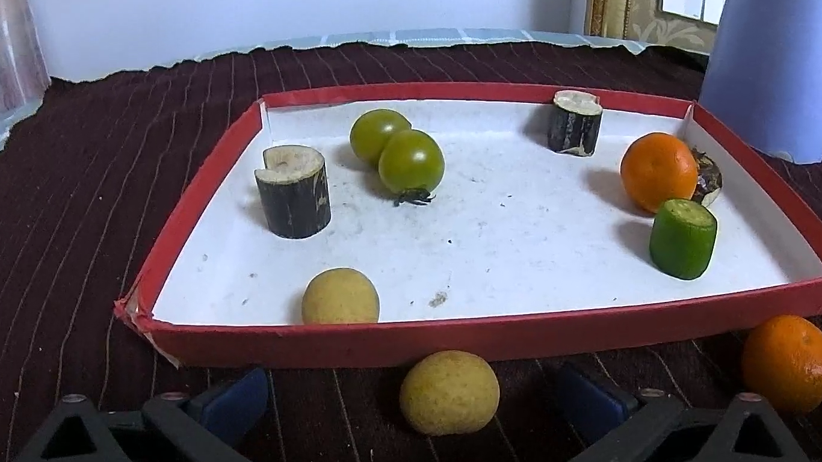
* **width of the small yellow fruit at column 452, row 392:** 3 cm
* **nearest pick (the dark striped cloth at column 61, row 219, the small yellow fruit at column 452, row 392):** the small yellow fruit
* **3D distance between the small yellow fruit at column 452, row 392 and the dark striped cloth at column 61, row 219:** 28 cm
